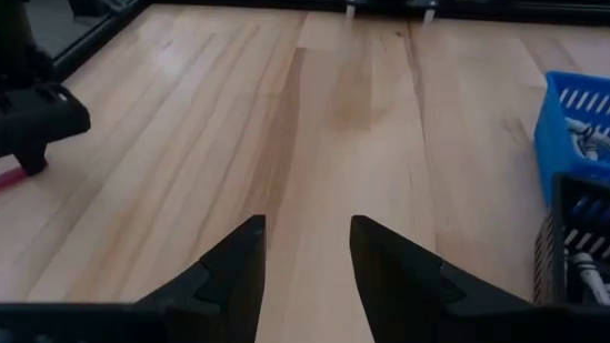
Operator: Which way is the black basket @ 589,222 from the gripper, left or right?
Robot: right
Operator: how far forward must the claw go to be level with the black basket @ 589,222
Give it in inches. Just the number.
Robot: 3.9
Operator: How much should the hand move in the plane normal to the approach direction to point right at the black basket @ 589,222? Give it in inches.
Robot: 7.0 right, then 1.9 down
